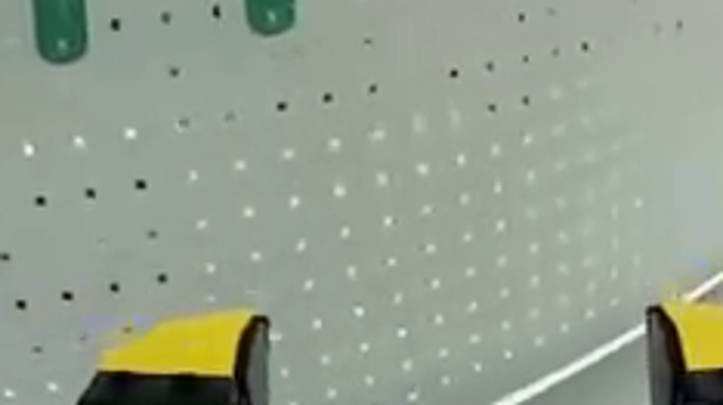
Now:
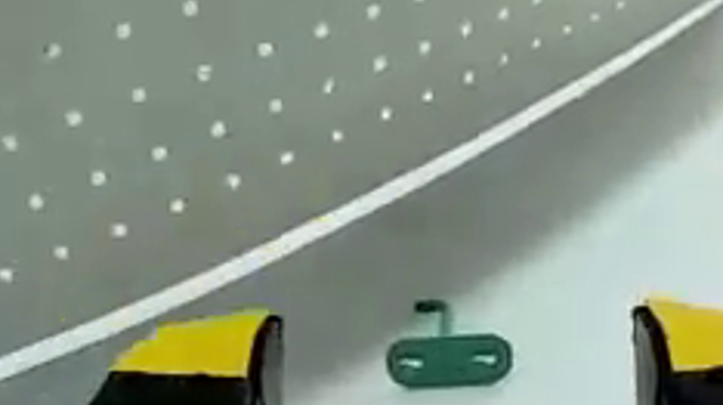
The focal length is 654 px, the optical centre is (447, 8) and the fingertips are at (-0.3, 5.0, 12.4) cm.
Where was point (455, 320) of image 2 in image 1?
out of view
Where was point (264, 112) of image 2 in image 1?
[359, 352]
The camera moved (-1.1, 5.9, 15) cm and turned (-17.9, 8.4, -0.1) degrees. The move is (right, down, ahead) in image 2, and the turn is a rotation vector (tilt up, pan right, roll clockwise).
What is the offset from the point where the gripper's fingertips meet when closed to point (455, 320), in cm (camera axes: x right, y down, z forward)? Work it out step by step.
Same point in image 1: out of view, so can't triangulate
Depth ~ 24.0 cm
Right of the camera ~ 0.3 cm
Down from the camera ~ 12.4 cm
Offset = (right, down, depth) - fingertips = (0.3, 12.4, 24.0) - (-0.3, 5.0, 12.4) = (0.6, 7.4, 11.6) cm
Would the fingertips close on that exact spot? no
